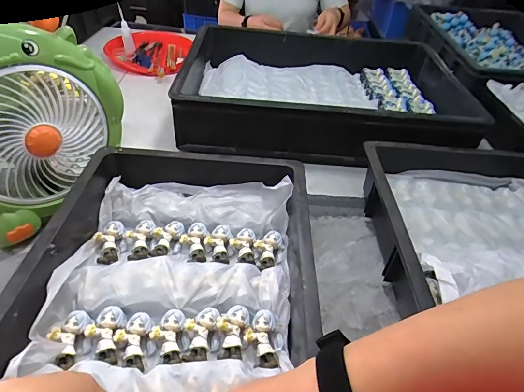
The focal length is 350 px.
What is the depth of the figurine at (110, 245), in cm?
46.5
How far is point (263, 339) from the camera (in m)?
0.368
